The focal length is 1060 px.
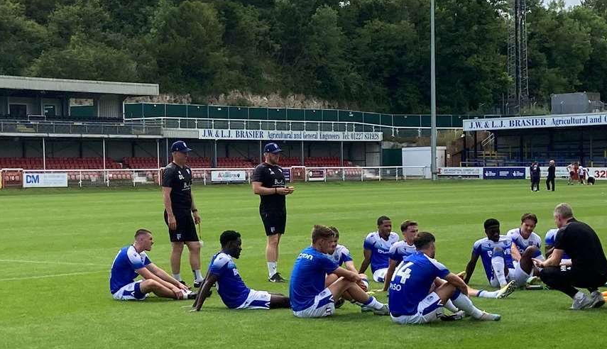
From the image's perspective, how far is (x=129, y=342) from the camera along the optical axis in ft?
33.9

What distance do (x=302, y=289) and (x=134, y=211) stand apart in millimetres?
24274

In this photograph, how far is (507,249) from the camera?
13.6 metres

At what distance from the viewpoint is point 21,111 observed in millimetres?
77154

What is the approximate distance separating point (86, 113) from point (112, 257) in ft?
208

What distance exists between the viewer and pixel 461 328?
1064cm

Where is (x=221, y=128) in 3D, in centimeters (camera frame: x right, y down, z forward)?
(-592, -343, 7897)

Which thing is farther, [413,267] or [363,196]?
[363,196]

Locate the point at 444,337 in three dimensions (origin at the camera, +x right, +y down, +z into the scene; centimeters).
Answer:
(136, 157, 1014)

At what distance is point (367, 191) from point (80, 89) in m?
31.8

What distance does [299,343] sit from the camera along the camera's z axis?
32.8 feet

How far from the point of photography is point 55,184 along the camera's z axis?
194 feet

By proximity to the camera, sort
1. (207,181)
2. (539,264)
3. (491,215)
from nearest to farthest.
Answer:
(539,264), (491,215), (207,181)

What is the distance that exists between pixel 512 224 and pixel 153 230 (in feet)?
29.0

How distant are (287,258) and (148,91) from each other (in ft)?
208

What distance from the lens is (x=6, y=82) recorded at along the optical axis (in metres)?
73.5

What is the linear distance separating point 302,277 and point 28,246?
11.7 m

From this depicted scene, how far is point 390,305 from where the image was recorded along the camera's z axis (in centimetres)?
1103

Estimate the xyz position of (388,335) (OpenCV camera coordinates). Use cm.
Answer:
(84, 157, 1034)

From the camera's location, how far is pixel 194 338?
10.4 metres

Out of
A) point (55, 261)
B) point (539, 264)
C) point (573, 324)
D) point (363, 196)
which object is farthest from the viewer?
point (363, 196)

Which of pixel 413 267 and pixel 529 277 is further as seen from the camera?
pixel 529 277

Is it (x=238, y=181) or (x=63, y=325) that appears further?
(x=238, y=181)
